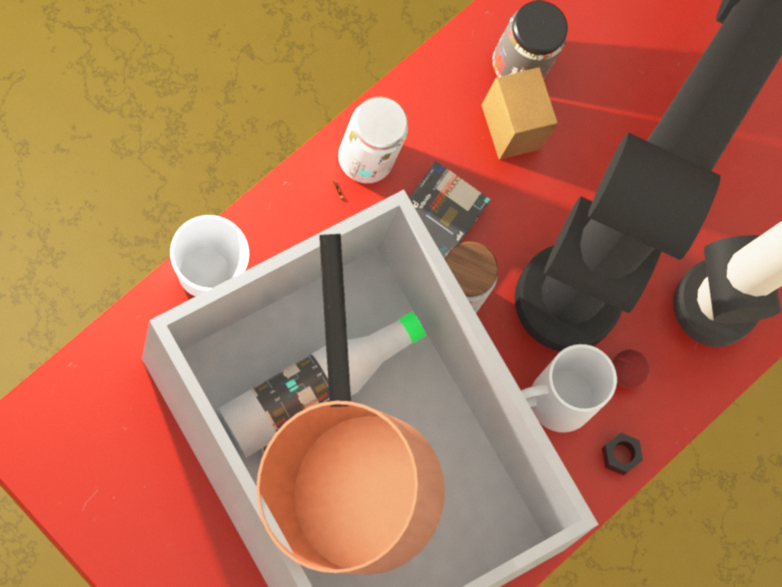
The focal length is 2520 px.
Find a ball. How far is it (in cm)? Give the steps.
Pixel: (631, 368)
Opposite edges: (627, 349), (636, 386)
Apparent span = sqrt((636 - 627)**2 + (386 - 349)**2) = 38 px
Real span ~ 4.2 cm
Distance from the camera = focal length * real span / apparent span = 2520 * 4.2 / 38 = 278.5 cm
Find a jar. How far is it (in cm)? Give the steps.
Pixel: (531, 39)
Opposite edges: (506, 29), (556, 56)
Apparent span = sqrt((556 - 506)**2 + (56 - 29)**2) = 57 px
Real span ~ 6.3 cm
Distance from the camera = focal length * real span / apparent span = 2520 * 6.3 / 57 = 278.5 cm
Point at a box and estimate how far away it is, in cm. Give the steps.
Pixel: (447, 206)
Opposite edges: (414, 189), (469, 229)
Apparent span = sqrt((469 - 414)**2 + (229 - 189)**2) = 68 px
Real span ~ 7.5 cm
Distance from the camera = focal length * real span / apparent span = 2520 * 7.5 / 68 = 277.9 cm
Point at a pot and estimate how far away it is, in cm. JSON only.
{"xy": [349, 467], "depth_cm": 258.4}
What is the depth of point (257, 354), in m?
2.724
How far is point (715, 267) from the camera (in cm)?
268.6
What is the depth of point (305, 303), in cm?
274.6
